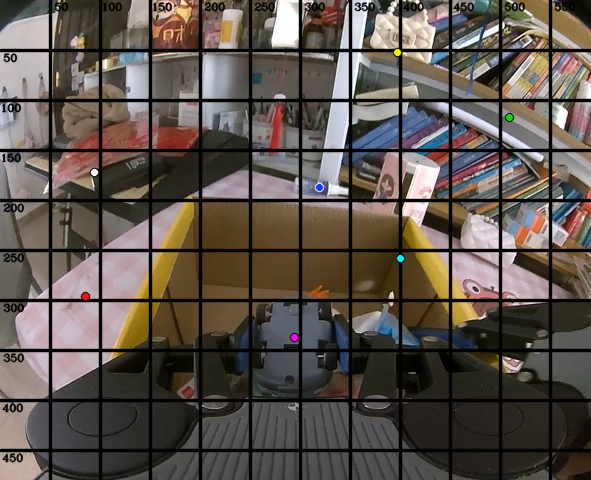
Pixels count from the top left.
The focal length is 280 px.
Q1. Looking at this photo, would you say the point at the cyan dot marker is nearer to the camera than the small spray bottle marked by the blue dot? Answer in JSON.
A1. {"estimate": true}

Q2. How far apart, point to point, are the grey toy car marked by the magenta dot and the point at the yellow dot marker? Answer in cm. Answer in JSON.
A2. {"estimate_cm": 54.6}

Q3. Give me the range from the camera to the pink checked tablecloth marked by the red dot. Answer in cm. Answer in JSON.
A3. {"estimate_cm": 27.1}

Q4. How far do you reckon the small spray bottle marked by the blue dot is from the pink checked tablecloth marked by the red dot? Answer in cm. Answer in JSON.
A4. {"estimate_cm": 47.0}

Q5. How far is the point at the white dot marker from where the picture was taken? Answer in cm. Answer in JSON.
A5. {"estimate_cm": 51.2}

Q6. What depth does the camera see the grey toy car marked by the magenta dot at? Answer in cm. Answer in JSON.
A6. {"estimate_cm": 12.2}

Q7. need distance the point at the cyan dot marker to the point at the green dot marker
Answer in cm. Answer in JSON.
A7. {"estimate_cm": 52.2}

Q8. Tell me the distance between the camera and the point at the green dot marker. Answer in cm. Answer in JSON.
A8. {"estimate_cm": 44.2}

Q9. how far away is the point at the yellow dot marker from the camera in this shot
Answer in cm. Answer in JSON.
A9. {"estimate_cm": 40.1}

